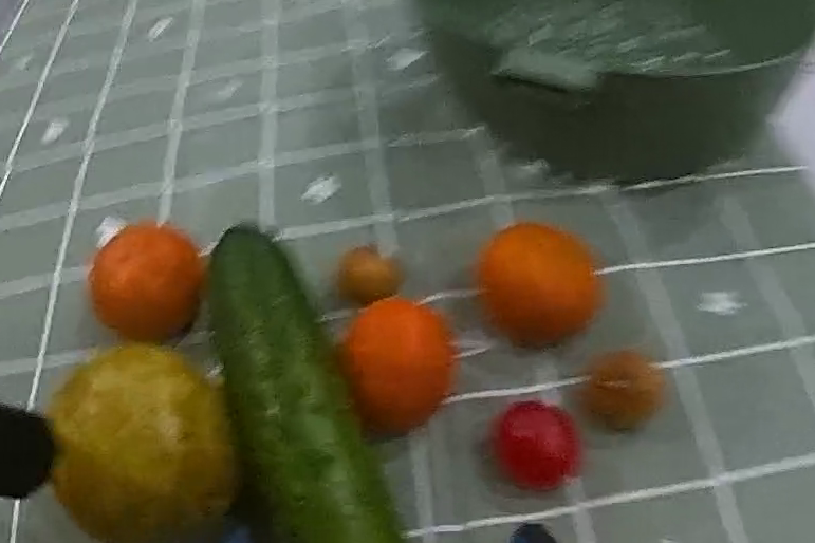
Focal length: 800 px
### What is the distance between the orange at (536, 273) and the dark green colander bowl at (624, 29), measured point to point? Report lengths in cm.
22 cm

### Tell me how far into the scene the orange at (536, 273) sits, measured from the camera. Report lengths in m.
0.26 m

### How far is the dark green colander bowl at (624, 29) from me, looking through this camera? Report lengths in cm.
39 cm

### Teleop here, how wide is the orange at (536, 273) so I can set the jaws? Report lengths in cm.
4 cm

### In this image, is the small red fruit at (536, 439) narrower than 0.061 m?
yep

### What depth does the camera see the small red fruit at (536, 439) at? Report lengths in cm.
24 cm

